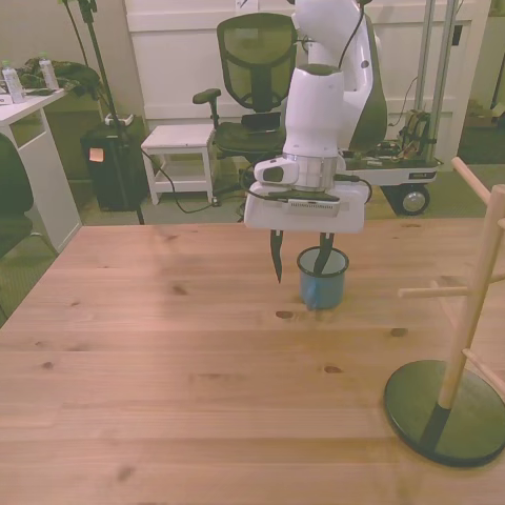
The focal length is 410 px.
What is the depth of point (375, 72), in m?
0.707
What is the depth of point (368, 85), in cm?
70.0
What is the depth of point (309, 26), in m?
0.757
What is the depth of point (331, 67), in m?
0.600
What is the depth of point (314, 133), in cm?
60.9
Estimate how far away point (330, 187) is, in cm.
66.5
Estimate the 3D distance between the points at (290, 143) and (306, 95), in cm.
7.3
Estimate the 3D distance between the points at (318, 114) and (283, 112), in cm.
9.1
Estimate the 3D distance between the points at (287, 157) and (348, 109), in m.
0.138
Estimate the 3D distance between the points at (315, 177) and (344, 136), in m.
0.114
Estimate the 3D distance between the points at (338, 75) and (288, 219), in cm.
22.7
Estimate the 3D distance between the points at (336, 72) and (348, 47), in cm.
19.4
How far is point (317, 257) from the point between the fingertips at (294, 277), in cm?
5.7
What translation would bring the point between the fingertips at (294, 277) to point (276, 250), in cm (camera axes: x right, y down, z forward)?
-3.3, -4.7, -3.0
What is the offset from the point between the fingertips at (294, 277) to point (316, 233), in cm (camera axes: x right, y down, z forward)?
3.4, -7.7, -3.9
